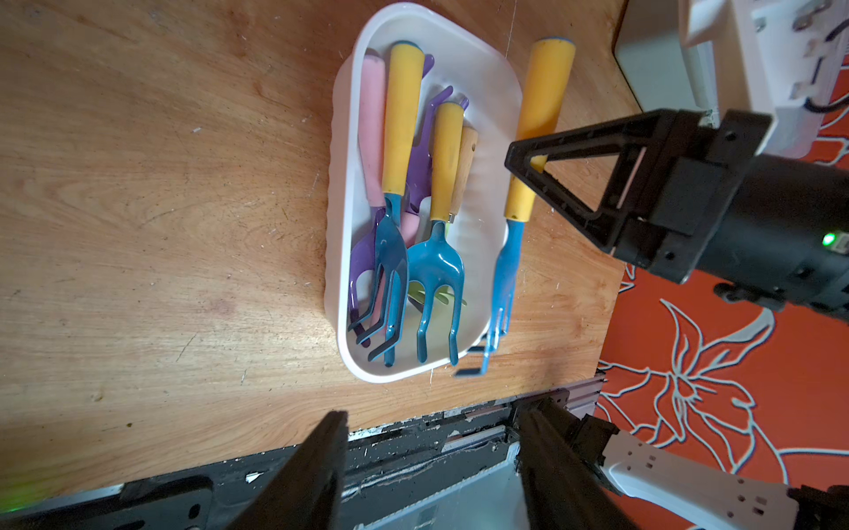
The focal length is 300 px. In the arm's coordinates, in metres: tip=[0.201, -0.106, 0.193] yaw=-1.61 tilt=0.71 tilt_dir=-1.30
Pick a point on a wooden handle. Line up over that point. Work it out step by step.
Wooden handle: pixel (470, 135)
Where the gripper would land: (282, 276)
Gap right in the picture ≈ 0.172 m
Gap up in the picture ≈ 0.103 m
Picture right, in the arm's axes = (cos(yaw), sin(yaw)) = (cos(-1.61), sin(-1.61)) = (-0.039, -0.999)
Picture up, in the arm's axes = (-sin(yaw), cos(yaw)) = (0.999, -0.039)
Move = gap right × picture right + gap up × picture up = 0.172 × (-0.039, -0.999) + 0.103 × (0.999, -0.039) = (0.096, -0.176) m
New position = tip + move = (0.201, -0.106) + (0.096, -0.176) = (0.297, -0.282) m
Length of the move = √(0.096² + (-0.176)²) = 0.200 m
Lined up already (within 0.02 m)? 0.200 ≥ 0.02, so no
